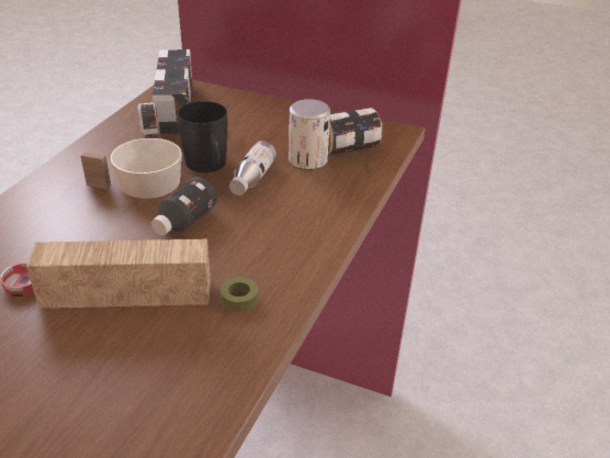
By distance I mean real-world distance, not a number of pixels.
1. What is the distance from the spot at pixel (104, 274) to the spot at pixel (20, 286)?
Roughly 158 mm.
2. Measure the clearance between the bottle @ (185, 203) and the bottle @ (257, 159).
Roughly 48 mm.
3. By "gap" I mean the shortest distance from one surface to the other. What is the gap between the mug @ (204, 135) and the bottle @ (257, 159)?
Roughly 30 mm.
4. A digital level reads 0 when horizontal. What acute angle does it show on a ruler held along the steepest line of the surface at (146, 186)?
Roughly 82 deg.
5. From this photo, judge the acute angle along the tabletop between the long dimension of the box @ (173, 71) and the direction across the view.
Roughly 84 deg.
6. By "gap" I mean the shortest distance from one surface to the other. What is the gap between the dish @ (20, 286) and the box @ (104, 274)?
Roughly 6 mm.
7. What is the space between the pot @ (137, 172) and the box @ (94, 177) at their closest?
Roughly 7 mm.
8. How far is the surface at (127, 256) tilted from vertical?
Roughly 90 deg.
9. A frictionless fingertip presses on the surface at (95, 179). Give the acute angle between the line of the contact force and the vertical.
Roughly 90 deg.
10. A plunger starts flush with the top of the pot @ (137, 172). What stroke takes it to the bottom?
Roughly 52 mm.
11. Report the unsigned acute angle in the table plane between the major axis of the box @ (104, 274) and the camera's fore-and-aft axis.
Roughly 85 deg.
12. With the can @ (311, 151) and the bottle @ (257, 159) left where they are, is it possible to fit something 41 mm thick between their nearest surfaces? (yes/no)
No.
